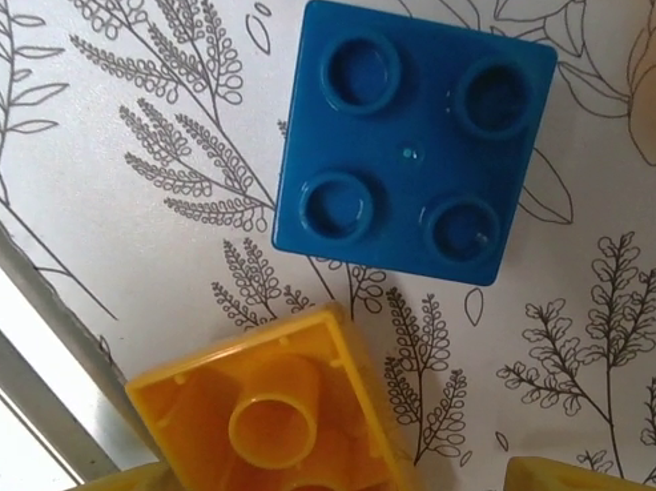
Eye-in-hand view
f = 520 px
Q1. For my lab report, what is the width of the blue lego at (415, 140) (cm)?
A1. 3.2 centimeters

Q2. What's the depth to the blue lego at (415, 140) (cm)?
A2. 6.8 centimeters

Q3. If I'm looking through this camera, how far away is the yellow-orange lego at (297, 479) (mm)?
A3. 77 millimeters

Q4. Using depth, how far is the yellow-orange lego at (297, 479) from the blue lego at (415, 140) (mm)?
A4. 51 millimeters

